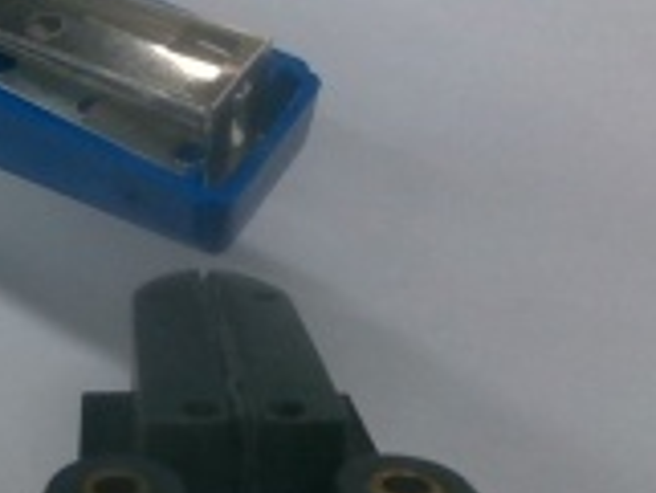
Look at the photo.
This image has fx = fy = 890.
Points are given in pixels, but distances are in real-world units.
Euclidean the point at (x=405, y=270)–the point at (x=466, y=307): 1.0cm
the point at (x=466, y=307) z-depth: 13.5cm
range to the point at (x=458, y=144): 15.3cm
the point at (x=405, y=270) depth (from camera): 13.7cm
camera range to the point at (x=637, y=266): 14.5cm
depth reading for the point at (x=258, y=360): 8.3cm
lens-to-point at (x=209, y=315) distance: 9.0cm
